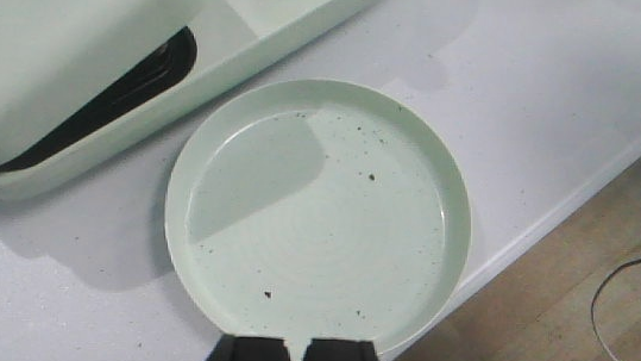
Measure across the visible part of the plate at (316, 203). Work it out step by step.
True span ≈ 18.4 cm
Opposite edges: (167, 232), (469, 206)
Span in pixels = √((469 − 167)² + (232 − 206)²) = 303 px
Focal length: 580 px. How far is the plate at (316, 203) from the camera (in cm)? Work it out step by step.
Distance = focal length × true span / span in pixels = 580 × 18.4 / 303 = 35.2 cm
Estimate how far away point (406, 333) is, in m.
0.34
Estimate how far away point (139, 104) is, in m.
0.32
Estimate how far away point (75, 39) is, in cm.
26.9
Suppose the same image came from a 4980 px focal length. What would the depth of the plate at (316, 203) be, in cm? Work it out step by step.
Distance = focal length × true span / span in pixels = 4980 × 18.4 / 303 = 302.4 cm
